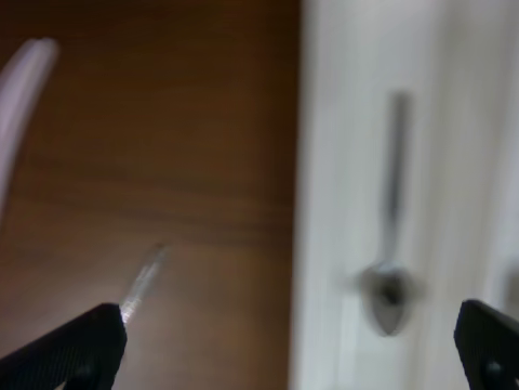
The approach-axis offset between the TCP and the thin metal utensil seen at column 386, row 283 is 106 millimetres.
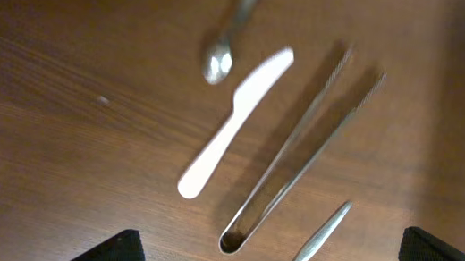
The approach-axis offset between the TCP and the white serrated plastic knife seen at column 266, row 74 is 221 millimetres.
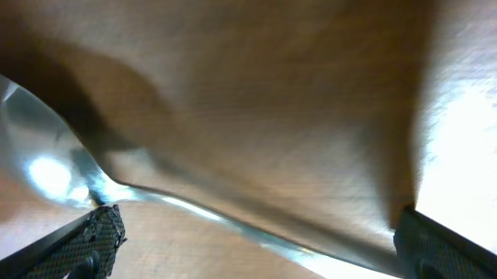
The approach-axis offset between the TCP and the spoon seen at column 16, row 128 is 12 millimetres.
